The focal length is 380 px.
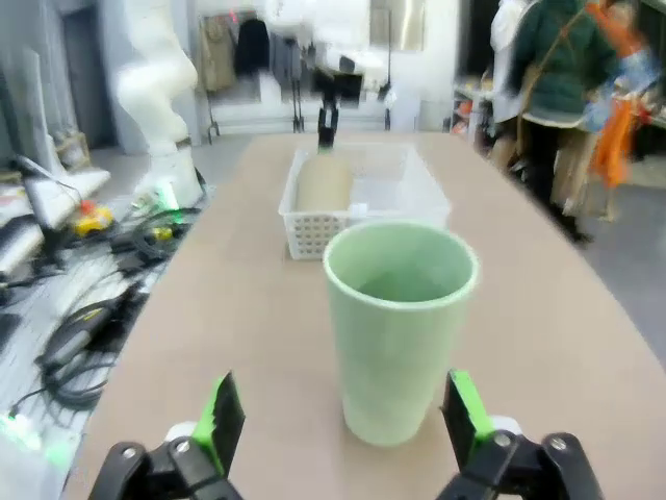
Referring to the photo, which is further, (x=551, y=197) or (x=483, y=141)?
(x=483, y=141)

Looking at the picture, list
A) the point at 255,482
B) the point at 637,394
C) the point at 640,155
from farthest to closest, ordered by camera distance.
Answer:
1. the point at 640,155
2. the point at 637,394
3. the point at 255,482

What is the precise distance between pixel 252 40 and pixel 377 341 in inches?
148.43

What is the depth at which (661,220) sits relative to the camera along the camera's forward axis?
238.8cm

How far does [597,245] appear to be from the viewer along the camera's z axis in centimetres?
207.0

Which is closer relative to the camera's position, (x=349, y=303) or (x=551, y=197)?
(x=349, y=303)

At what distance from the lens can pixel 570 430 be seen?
0.864 feet

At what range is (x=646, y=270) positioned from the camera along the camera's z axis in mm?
1832

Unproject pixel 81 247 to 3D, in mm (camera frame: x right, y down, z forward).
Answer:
(-635, -43, 808)

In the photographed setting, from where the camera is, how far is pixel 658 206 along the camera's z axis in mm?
2597

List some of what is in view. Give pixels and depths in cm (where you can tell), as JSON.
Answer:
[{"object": "basket", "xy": [322, 233]}, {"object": "green cup", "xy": [401, 323], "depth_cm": 18.3}, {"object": "tan cup", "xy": [325, 186], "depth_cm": 49.3}]

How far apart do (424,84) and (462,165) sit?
10.935 ft

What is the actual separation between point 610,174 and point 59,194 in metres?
3.064

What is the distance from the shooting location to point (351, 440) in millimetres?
280

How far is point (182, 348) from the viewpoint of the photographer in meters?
0.364

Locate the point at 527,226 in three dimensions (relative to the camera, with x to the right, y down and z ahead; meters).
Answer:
(0.311, -0.061, 0.557)

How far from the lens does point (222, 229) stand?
56.7 cm

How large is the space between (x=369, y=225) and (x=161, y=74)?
0.753 m
